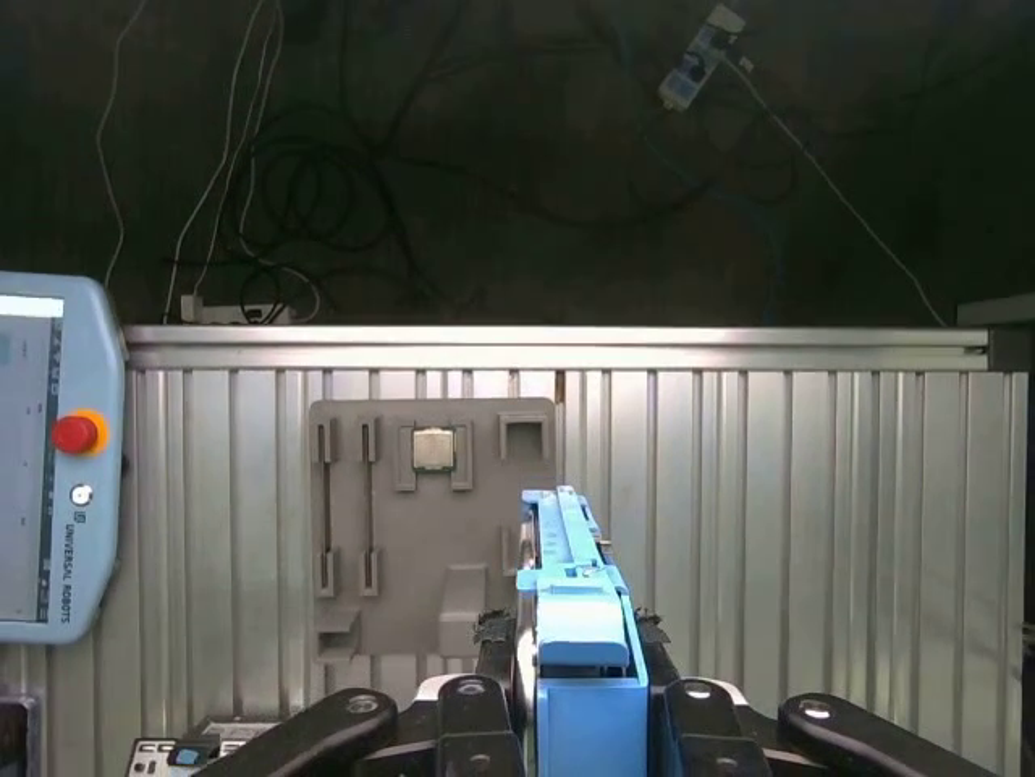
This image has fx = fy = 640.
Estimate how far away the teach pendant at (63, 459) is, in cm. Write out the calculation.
Physical size: about 29.3 cm
Opposite edges: (63, 275), (63, 643)
Size in the image = 643 - 275 = 368 px
Distance from the camera = focal length * physical size / size in the image = 640 * 29.3 / 368 = 51.0 cm
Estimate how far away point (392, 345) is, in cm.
54.6
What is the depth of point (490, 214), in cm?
137.4
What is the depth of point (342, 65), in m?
1.36
